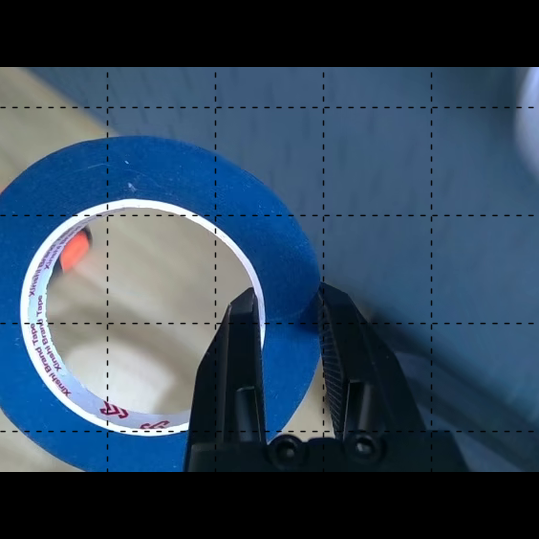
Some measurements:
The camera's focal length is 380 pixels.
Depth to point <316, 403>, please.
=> 273 millimeters.
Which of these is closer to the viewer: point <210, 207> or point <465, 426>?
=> Point <210, 207>.
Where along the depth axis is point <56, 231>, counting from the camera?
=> 118 millimeters.
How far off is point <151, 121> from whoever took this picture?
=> 288 millimeters.
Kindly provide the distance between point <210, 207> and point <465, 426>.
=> 276 millimeters.
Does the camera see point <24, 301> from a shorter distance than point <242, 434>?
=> No.
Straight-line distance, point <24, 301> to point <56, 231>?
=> 25 millimeters.
